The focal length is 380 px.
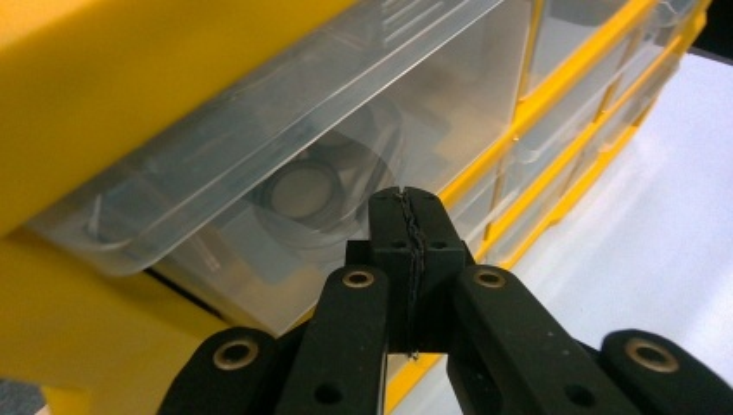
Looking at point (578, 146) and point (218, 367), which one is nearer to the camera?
point (218, 367)

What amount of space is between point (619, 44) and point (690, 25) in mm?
167

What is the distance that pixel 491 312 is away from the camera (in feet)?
0.215

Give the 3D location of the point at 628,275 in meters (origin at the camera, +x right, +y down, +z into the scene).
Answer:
(0.223, 0.058, 0.317)

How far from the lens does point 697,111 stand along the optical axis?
39.8 centimetres

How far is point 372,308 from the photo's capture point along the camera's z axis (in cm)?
6.7

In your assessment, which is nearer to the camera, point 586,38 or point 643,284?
point 586,38

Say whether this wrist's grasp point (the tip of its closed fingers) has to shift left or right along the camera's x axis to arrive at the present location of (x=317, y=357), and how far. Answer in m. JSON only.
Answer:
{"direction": "left", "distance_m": 0.017}

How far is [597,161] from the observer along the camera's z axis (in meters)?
0.344

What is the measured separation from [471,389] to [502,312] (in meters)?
0.019

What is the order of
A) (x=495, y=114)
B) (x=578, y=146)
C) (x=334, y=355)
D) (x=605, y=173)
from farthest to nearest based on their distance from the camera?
1. (x=605, y=173)
2. (x=578, y=146)
3. (x=495, y=114)
4. (x=334, y=355)

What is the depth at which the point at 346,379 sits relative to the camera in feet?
0.171

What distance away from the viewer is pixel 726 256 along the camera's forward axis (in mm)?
315

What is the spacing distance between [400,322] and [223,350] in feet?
0.130

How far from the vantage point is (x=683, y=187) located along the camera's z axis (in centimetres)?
35.4

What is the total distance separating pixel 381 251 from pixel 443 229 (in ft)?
0.059

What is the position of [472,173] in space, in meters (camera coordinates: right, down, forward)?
(0.043, -0.014, 0.153)

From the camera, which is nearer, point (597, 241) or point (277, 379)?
point (277, 379)

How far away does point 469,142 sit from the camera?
0.488 ft

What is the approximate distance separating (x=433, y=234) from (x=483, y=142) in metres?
0.076

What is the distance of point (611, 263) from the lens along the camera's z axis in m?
0.325

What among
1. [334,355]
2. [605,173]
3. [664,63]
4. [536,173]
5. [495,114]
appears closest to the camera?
[334,355]

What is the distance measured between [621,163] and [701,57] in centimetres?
19.7

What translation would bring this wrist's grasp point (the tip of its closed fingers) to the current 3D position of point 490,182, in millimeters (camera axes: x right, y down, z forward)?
(46, -19, 55)

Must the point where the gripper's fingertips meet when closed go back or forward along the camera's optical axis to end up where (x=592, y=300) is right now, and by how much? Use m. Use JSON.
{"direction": "forward", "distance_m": 0.198}

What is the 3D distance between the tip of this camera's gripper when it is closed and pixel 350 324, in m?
0.053

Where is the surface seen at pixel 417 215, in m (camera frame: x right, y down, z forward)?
(0.013, 0.002, 0.098)
